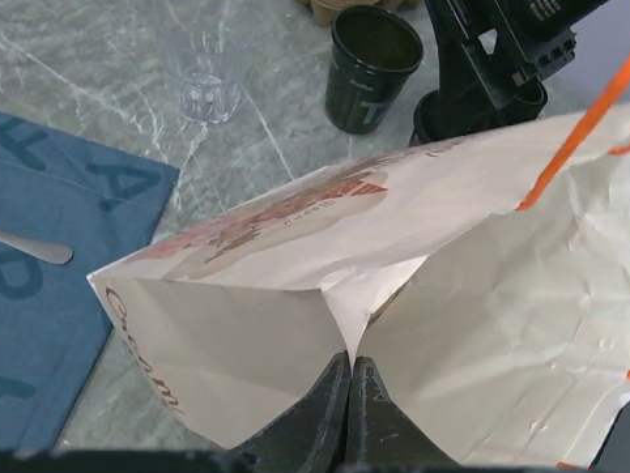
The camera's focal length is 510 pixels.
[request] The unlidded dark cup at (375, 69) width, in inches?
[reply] 2.9 inches
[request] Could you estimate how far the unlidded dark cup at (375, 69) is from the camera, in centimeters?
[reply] 45.6 centimeters
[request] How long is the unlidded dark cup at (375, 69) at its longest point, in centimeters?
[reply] 11.7 centimeters
